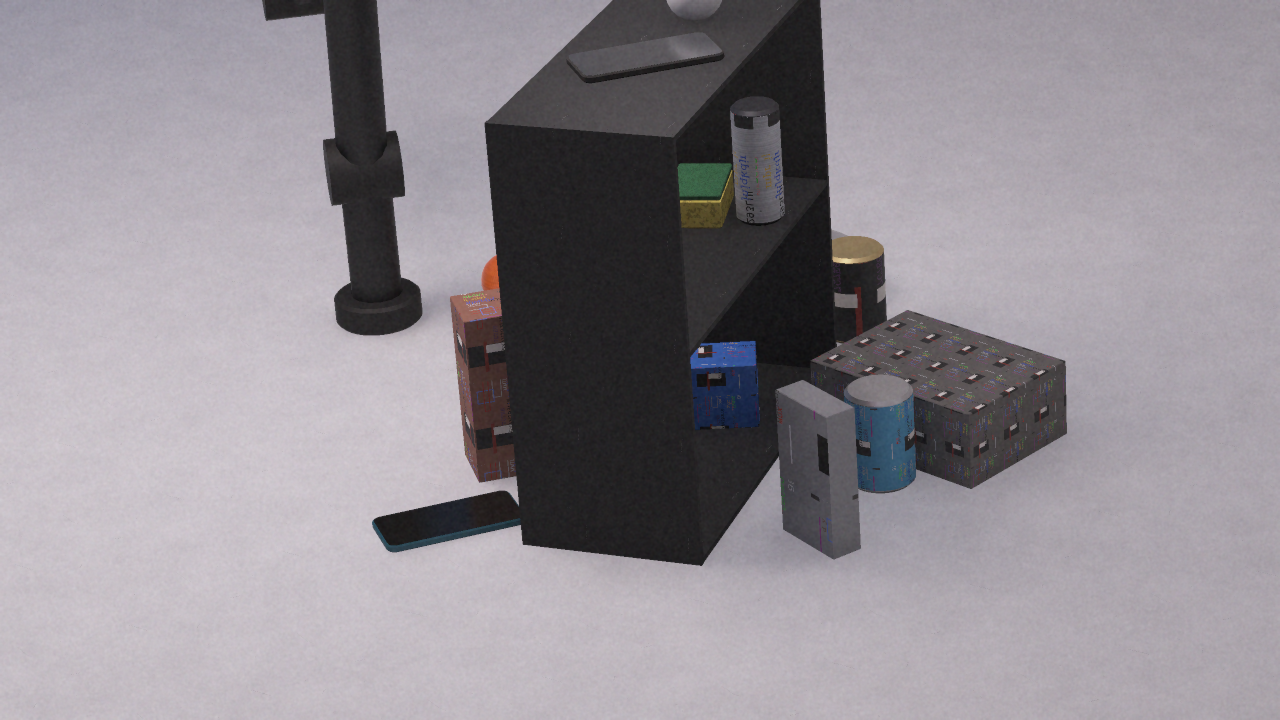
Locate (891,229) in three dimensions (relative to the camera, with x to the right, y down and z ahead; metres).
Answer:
(0.315, -0.163, 4.549)

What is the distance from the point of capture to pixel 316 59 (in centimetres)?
523.9

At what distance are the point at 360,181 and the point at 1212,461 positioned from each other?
41.85 inches

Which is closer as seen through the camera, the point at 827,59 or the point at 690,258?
the point at 690,258

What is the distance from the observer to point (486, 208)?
184.92 inches

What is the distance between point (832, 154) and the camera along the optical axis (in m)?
4.785

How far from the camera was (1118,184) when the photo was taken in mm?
4631

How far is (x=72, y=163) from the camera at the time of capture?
4.935m

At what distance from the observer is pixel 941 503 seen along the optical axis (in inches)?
152.79

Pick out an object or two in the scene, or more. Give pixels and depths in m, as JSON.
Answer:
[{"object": "phone", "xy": [645, 57], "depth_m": 3.769}, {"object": "box", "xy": [483, 384], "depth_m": 3.948}]

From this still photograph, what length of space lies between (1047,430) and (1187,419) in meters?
0.165

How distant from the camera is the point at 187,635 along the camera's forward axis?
12.236ft

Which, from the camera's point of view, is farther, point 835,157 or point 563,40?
point 563,40

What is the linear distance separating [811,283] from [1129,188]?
652 mm

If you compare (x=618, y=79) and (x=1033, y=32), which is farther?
(x=1033, y=32)

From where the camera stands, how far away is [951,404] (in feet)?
12.766

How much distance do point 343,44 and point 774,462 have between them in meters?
0.703

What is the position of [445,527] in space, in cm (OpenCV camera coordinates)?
(-20.8, 17.9, 388.9)
